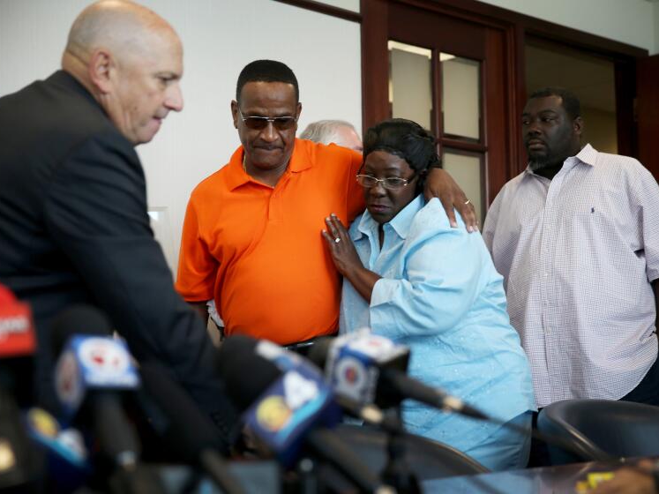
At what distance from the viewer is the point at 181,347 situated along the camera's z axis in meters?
1.41

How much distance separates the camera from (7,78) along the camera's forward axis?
297 centimetres

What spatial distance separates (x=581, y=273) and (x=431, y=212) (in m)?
0.99

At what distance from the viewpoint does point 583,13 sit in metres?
4.98

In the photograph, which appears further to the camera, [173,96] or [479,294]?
[479,294]

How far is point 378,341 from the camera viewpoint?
99 cm

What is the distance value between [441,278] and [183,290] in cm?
79

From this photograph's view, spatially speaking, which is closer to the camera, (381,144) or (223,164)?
(381,144)

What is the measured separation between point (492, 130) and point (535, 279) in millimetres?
1696

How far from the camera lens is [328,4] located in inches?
152

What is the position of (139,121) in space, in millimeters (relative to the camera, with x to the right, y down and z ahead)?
(-365, -242, 1664)

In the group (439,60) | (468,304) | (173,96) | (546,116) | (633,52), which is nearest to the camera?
(173,96)

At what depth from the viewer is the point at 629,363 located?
2.87m

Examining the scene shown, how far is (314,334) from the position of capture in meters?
2.28

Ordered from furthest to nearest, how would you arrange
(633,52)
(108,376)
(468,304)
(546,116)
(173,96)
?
(633,52) > (546,116) > (468,304) > (173,96) > (108,376)

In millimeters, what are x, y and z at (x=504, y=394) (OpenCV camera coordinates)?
(437, 370, 2152)

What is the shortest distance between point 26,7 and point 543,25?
9.37 ft

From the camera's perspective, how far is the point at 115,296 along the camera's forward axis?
1384 mm

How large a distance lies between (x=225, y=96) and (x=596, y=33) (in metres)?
2.59

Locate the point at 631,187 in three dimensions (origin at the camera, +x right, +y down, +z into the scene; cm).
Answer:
(104, -21, 296)

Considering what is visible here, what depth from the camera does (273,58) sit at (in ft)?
12.0

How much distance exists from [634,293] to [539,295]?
1.05 ft

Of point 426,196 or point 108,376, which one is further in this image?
point 426,196
